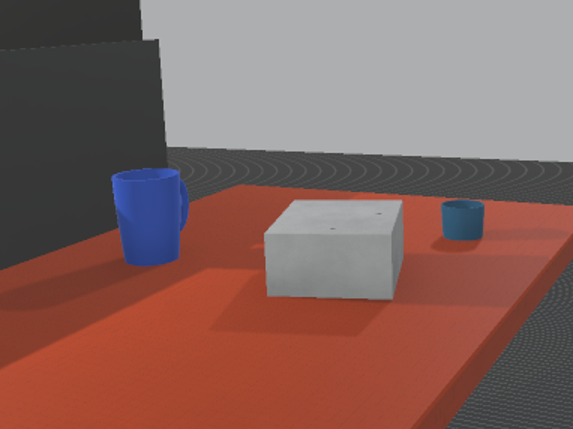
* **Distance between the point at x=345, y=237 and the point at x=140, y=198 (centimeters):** 24.8
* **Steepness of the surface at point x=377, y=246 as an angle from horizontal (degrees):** 90
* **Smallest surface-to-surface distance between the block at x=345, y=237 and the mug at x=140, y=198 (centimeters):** 12.5
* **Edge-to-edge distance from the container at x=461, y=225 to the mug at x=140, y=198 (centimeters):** 29.5
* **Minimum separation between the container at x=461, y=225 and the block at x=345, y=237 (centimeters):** 8.4
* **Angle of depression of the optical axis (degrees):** 13
